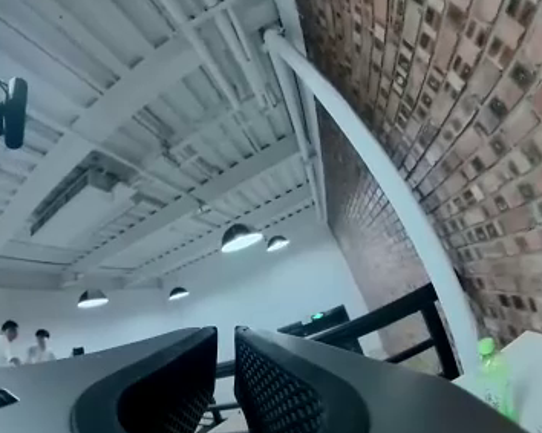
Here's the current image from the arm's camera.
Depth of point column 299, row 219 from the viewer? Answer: ~5588mm
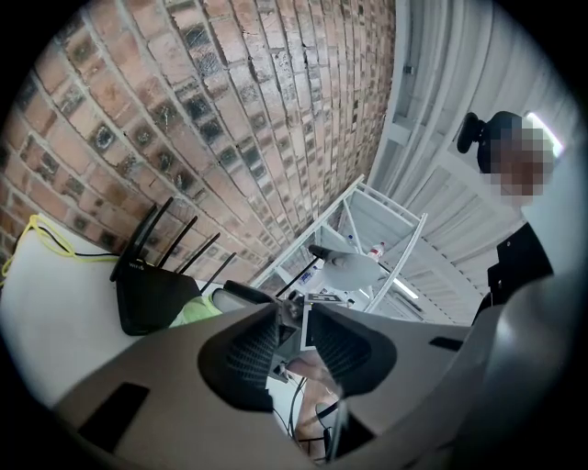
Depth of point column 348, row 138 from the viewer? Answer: ~684mm
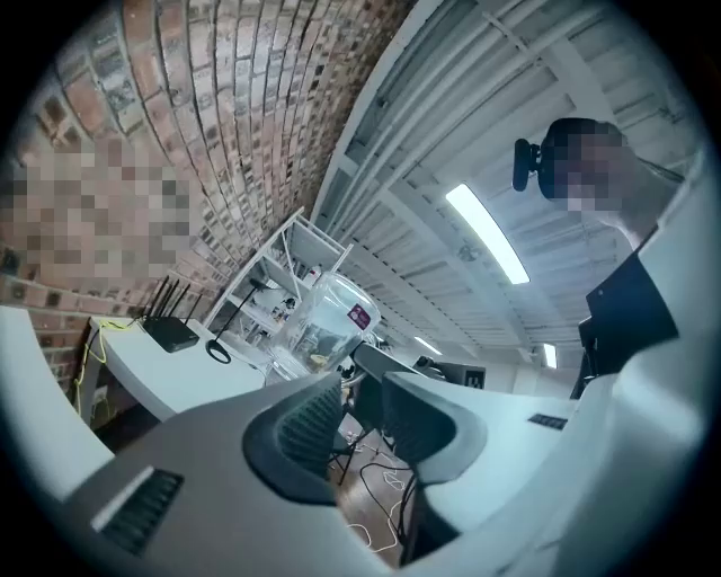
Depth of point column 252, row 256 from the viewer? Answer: ~1339mm
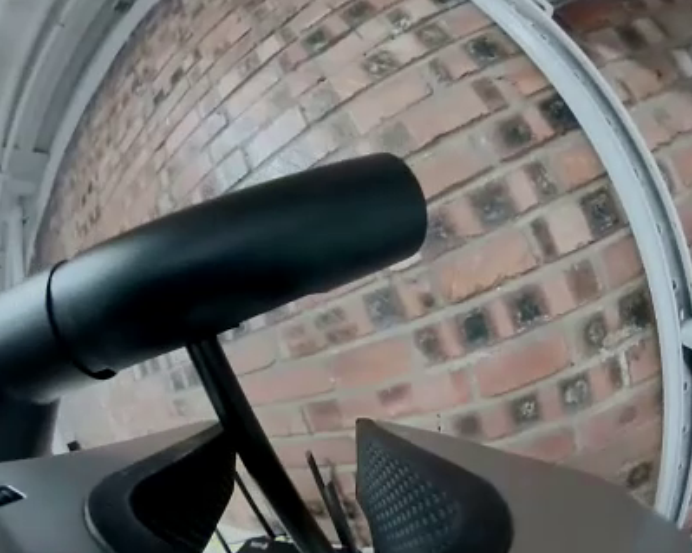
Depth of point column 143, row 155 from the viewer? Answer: ~535mm
